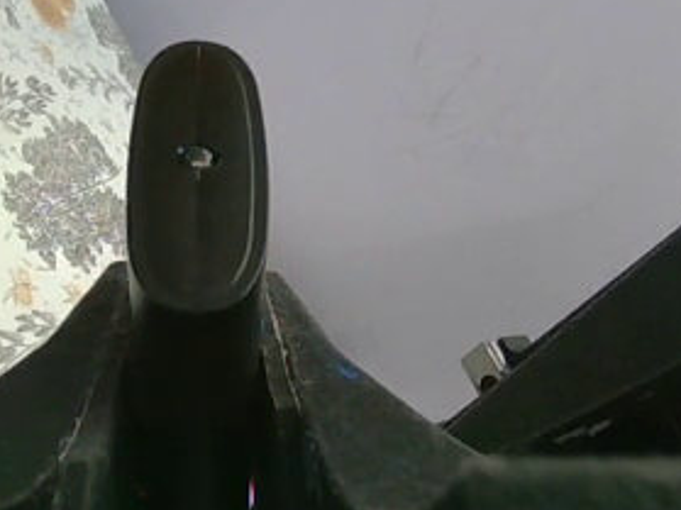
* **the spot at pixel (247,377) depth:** 9.7 centimetres
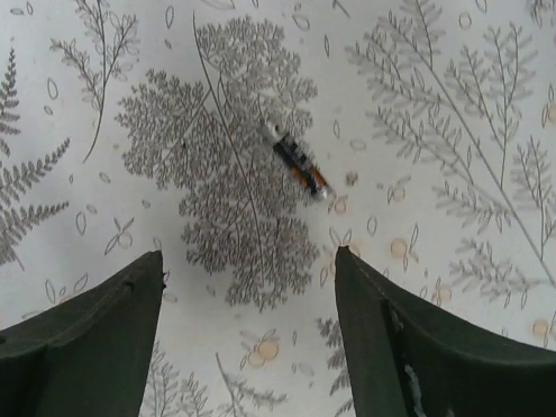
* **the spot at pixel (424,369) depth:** 7.3 centimetres
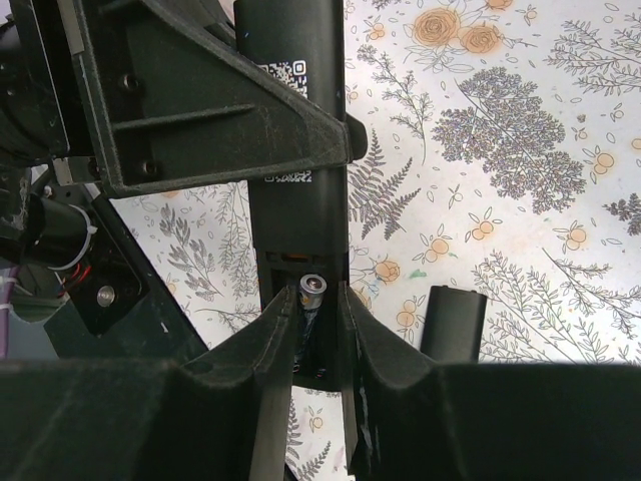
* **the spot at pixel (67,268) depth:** 37.8 centimetres
